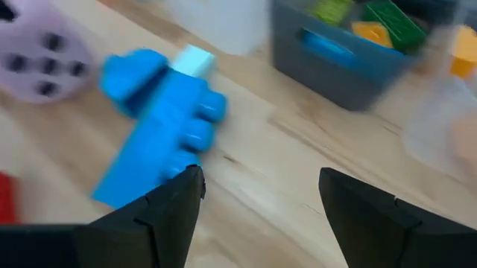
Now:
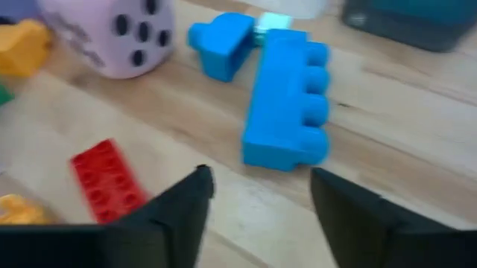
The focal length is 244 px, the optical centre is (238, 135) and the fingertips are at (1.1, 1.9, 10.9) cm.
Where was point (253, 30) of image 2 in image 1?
[169, 66]
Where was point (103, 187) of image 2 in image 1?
out of view
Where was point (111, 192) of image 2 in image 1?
out of view
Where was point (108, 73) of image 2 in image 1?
[21, 98]
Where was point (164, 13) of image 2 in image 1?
[74, 49]
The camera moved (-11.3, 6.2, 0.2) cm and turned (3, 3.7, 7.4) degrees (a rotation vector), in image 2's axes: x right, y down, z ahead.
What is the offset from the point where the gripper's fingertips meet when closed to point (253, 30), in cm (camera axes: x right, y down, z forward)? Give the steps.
Same point in image 1: (169, 66)
Lens distortion: small
Without the rotation = (169, 66) rotated by (-3, -3.7, -7.4) degrees = (145, 89)
Disparity in x = 145 - 253 = -108 px
Pixels from centre = 145 - 238 = -93 px
Depth = (focal length * move right - pixels from centre * move ahead) / disparity = (244 * (-11.3) - (-93) * 0.2) / (-108) = (-2757.2 - (-18.6)) / (-108) = -2738.6 / (-108) = 25.4 cm
Right of the camera = (x - centre x) * depth / focal length = (253 - 238) * 25.4 / 244 = 1.6 cm
Down from the camera = (y - centre y) * depth / focal length = (30 - 135) * 25.4 / 244 = -10.9 cm
From the fingertips = (right, down, depth) - fingertips = (1.6, -10.9, 25.4) - (1.1, 1.9, 10.9) = (0.5, -12.8, 14.5) cm
Is that point where the fingertips would close? no
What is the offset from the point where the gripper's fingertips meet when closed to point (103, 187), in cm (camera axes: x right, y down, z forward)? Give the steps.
Same point in image 1: out of view, so can't triangulate
Depth by eye: about 15.6 cm
Right of the camera = (x - centre x) * depth / focal length = (103 - 238) * 15.6 / 244 = -8.6 cm
Down from the camera = (y - centre y) * depth / focal length = (187 - 135) * 15.6 / 244 = 3.3 cm
From the fingertips = (right, down, depth) - fingertips = (-8.6, 3.3, 15.6) - (1.1, 1.9, 10.9) = (-9.7, 1.4, 4.7) cm
Is that point where the fingertips would close? no
